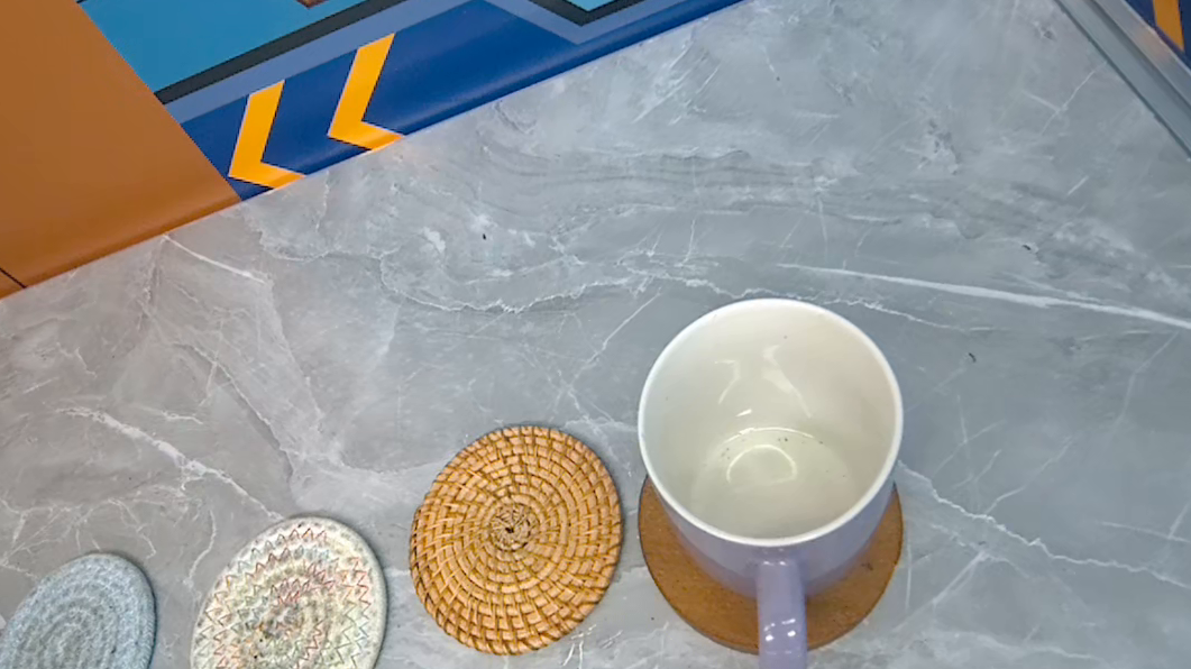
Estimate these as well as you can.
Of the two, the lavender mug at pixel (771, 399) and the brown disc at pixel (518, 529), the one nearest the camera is the lavender mug.
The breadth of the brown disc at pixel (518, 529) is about 10.6cm.
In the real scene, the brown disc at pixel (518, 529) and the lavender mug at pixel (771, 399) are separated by 13.4cm, point to point.
